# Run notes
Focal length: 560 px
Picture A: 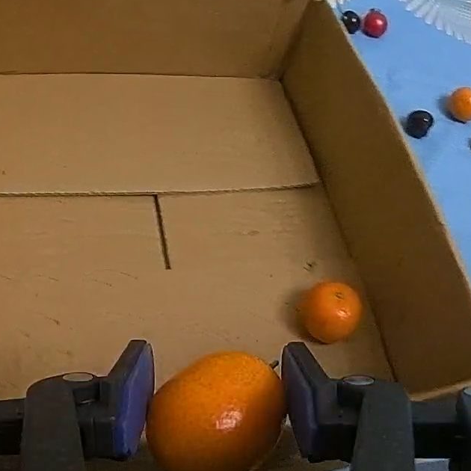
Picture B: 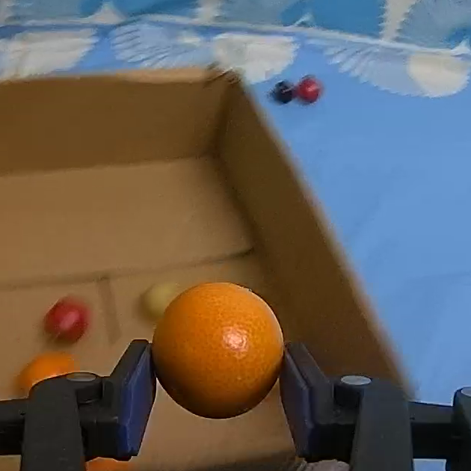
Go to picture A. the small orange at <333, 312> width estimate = 4.3 centimeters
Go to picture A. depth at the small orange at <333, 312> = 33.7 centimeters
